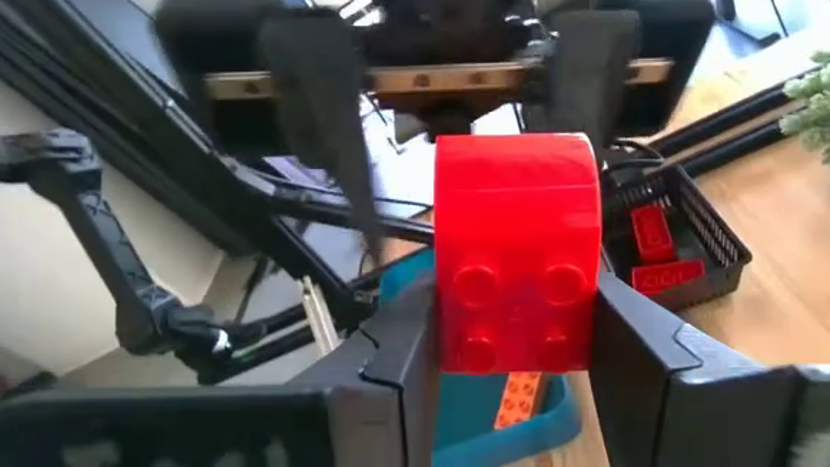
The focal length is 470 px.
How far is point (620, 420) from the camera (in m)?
0.08
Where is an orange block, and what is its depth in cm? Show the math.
Location: (525, 387)
Endpoints: (502, 396), (538, 406)
Size in the image = √((538 - 502)² + (406 - 396)²) = 37 px
Physical size ≈ 3.5 cm
Depth = focal length · physical size / size in the image = 470 · 3.5 / 37 = 44.5 cm
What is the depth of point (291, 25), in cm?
14.1
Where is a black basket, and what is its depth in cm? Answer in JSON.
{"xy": [706, 239], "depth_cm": 45.7}
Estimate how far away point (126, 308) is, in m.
0.61
